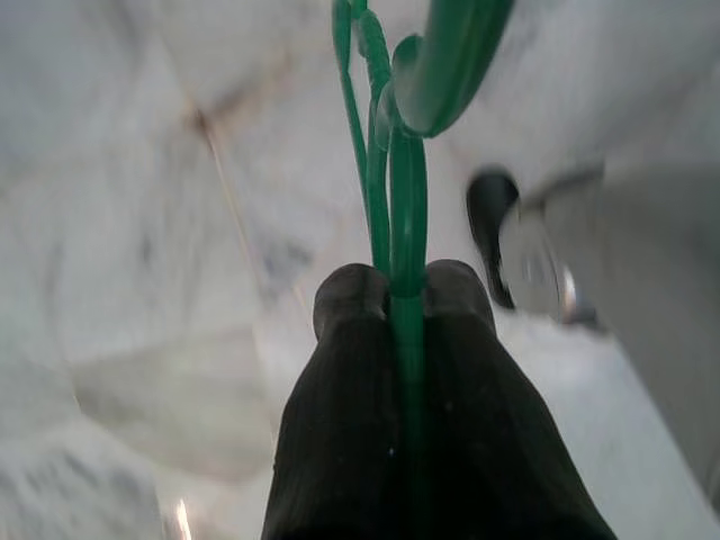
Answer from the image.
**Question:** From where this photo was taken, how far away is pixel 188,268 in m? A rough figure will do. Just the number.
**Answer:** 0.67

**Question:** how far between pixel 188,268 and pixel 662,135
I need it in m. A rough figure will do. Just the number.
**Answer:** 0.67

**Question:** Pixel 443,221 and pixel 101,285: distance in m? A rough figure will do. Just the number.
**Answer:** 0.53

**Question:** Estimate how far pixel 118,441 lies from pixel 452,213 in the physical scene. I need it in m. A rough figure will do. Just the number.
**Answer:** 0.63

